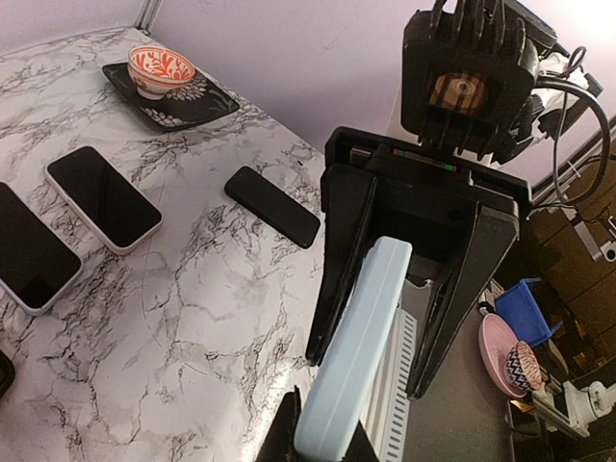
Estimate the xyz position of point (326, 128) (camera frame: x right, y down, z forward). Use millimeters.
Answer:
(28, -244, 702)

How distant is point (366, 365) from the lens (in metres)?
0.069

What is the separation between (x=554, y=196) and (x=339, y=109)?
21.03 inches

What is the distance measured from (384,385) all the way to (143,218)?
35.1 centimetres

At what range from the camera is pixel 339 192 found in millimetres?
131

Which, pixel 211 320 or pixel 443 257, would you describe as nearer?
pixel 443 257

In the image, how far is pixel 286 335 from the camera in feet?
1.147

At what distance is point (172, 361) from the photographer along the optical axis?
26.0 centimetres

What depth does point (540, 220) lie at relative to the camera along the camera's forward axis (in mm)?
2320

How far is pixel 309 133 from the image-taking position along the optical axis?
0.717m

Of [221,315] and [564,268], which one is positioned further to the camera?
[564,268]

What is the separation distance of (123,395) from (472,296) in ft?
0.869

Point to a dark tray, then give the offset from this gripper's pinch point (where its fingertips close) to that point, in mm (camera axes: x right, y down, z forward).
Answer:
(207, 104), offset (-187, -285, 422)

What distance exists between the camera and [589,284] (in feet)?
8.011

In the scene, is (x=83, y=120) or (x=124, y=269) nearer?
(x=124, y=269)

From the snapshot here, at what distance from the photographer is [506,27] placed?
6.3 cm

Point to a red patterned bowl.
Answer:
(161,70)

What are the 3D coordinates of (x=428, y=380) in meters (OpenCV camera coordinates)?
(0.042, 0.053, 0.108)

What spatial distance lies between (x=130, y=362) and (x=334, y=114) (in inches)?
24.23
